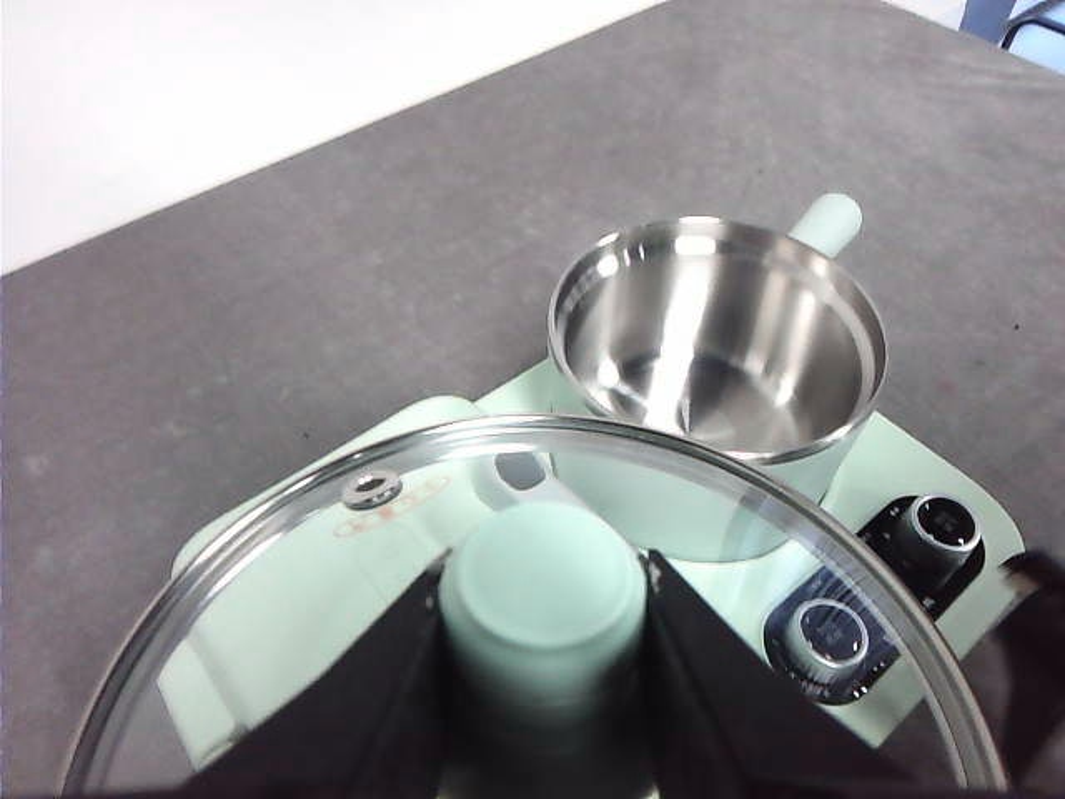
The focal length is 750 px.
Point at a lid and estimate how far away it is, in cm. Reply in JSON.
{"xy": [300, 566], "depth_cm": 16.0}
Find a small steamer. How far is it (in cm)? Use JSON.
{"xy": [834, 302], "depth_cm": 38.0}
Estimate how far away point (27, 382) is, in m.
0.514
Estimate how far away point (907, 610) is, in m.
0.149
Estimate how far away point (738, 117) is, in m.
0.730
